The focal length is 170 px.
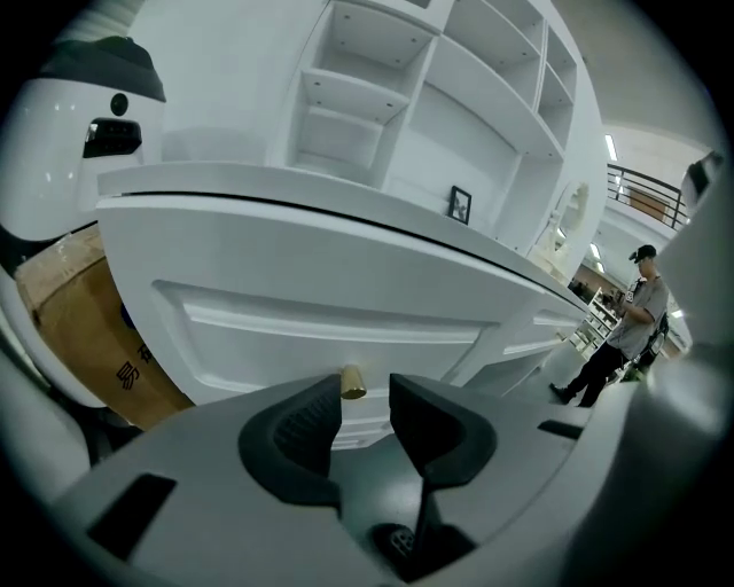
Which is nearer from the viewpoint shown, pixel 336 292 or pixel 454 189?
pixel 336 292

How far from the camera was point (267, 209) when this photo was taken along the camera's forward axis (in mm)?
72

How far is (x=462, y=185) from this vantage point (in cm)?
65.8

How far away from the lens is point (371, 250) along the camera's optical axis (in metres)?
0.088

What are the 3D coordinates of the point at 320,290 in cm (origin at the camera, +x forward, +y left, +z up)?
(10.6, 2.8, 0.0)

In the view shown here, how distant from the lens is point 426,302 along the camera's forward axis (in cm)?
12.0

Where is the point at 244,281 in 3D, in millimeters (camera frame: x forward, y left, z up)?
(82, 65, 5)

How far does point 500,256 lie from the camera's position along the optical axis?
0.381 feet

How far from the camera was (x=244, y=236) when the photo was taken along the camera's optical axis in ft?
0.235

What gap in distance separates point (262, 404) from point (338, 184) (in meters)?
0.103

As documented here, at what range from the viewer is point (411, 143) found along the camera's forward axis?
540 mm

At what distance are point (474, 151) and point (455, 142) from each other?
4.28 inches

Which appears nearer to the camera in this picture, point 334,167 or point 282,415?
point 282,415

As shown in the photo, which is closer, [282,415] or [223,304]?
[282,415]

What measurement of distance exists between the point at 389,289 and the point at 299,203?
7.2 cm

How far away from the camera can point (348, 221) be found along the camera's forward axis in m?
0.091

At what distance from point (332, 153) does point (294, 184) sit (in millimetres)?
630

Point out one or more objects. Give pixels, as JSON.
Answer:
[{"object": "white drawer", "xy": [333, 328]}, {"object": "small brass knob", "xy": [351, 383]}]
